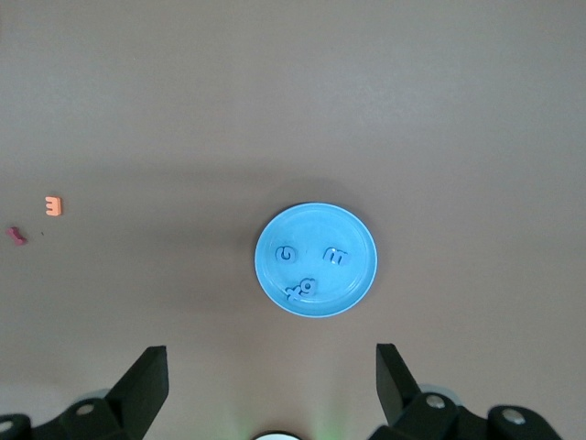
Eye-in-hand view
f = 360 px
- Say whether the blue plate at (316, 251) is less than 600 mm from the pincer tips.
= Yes
